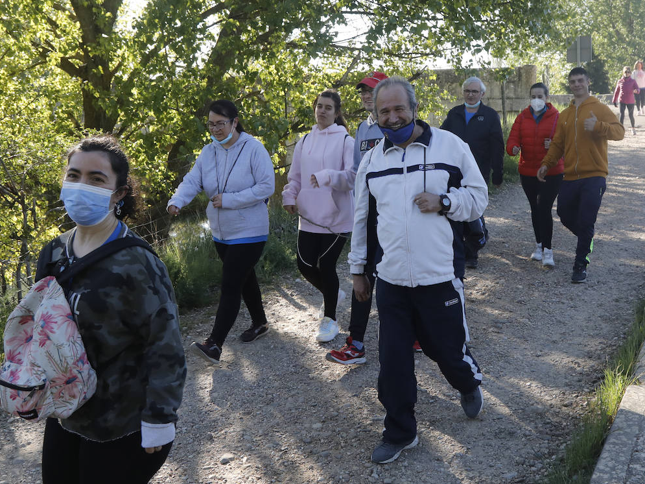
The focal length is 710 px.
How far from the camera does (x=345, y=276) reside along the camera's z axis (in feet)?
26.7

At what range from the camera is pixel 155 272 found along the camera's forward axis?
2.51 meters

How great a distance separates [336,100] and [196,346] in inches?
89.6

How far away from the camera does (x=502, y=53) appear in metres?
11.3

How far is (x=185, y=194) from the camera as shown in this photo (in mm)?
5347

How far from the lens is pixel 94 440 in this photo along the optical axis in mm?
2466

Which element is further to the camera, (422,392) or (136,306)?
(422,392)

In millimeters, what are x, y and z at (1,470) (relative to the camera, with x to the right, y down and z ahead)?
(-1949, 1384, 4281)

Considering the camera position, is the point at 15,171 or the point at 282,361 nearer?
the point at 282,361

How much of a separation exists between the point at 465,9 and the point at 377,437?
749cm

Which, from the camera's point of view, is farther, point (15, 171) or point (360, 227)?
point (15, 171)

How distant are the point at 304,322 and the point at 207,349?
53.4 inches

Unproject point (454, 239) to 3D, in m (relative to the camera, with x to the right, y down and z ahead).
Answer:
(0.75, -0.02, 4.09)

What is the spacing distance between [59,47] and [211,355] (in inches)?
309

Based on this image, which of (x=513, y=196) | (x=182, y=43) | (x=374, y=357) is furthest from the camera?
(x=513, y=196)

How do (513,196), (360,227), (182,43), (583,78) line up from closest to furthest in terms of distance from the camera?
1. (360,227)
2. (583,78)
3. (182,43)
4. (513,196)

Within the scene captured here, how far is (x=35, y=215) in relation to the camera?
789cm

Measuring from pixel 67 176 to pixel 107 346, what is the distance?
0.67 m

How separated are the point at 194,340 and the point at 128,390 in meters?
3.95

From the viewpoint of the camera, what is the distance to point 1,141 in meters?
7.78

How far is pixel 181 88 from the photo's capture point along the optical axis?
1006cm

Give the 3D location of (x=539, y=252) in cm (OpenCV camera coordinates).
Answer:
(249, 12, 826)

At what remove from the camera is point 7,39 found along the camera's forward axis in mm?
10310
